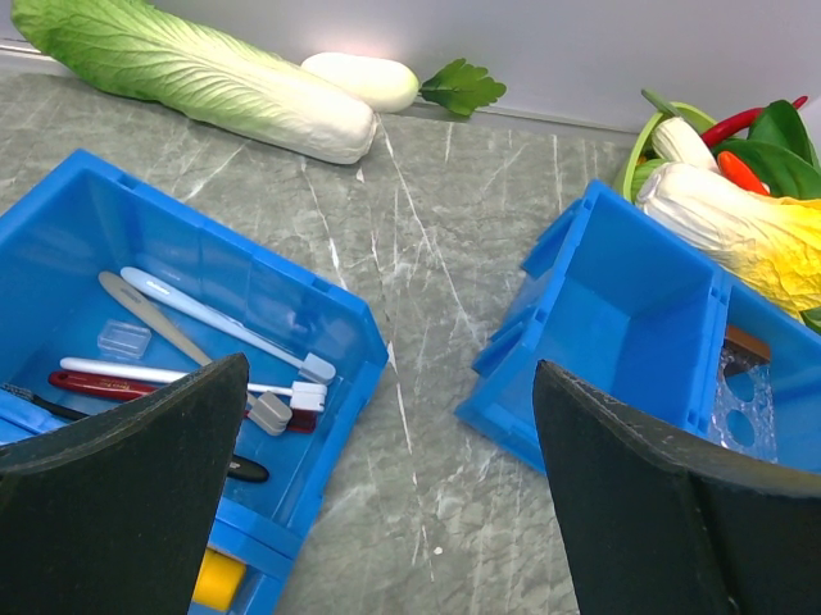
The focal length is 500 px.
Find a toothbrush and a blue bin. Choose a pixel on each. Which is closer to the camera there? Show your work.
Toothbrush: at (314, 368), depth: about 39.1 cm
Blue bin: at (90, 218), depth: about 33.3 cm
Compare the depths: 33.3 < 39.1
Answer: blue bin
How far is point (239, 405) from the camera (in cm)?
14.4
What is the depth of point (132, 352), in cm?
36.7
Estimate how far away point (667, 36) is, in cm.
57.3
